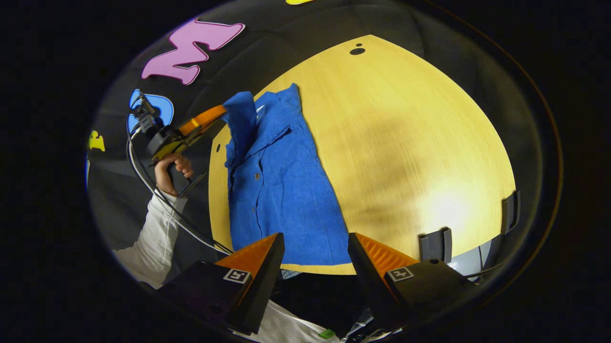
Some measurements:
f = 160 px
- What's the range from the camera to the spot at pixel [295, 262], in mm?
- 315mm.
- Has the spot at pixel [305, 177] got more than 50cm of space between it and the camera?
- No.
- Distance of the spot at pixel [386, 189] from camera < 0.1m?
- No.
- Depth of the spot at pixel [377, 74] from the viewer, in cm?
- 26.5cm.
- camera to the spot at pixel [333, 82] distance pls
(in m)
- 0.343m.
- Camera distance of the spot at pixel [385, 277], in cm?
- 6.0cm.
